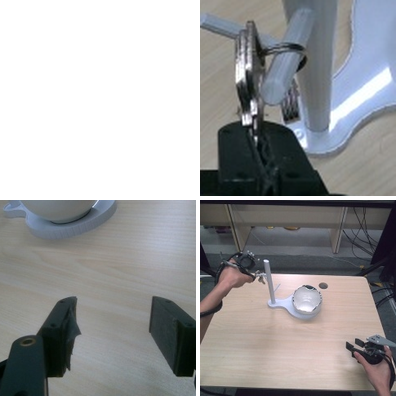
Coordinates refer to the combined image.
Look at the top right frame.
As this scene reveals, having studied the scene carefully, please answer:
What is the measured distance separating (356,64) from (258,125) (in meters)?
0.225

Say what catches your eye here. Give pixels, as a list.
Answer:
- peg (283, 56)

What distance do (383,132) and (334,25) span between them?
0.183 meters

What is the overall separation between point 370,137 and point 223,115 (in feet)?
0.432

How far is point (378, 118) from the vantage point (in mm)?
322

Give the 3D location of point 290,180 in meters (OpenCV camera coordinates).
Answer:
(-0.002, 0.018, 0.079)

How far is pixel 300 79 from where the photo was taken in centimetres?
21.2

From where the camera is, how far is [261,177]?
8.5 cm

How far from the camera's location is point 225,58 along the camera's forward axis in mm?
351

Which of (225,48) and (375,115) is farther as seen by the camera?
(225,48)

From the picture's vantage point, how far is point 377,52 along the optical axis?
0.329 m

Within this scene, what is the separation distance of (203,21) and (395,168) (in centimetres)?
20.8

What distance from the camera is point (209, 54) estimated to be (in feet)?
1.161

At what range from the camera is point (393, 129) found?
12.54 inches

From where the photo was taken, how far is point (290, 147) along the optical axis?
97mm

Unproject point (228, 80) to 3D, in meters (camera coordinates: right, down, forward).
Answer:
(-0.068, -0.017, 0.342)
